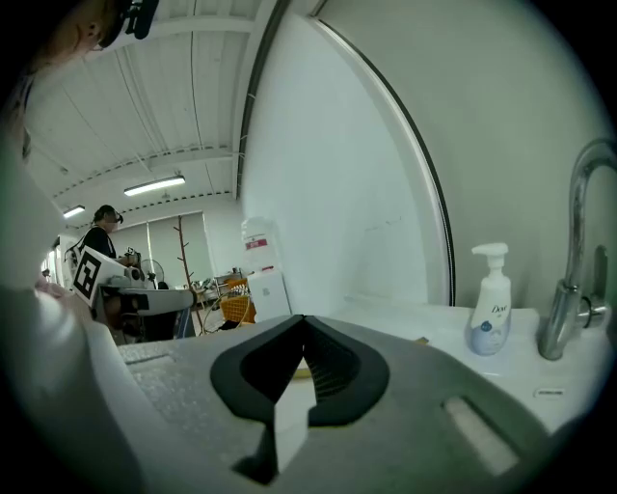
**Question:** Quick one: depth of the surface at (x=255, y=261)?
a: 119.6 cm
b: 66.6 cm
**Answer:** a

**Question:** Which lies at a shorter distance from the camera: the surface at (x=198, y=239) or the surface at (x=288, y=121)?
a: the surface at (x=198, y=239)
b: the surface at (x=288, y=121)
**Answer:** b

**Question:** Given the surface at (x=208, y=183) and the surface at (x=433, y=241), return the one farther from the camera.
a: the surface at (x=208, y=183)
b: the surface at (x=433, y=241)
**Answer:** a

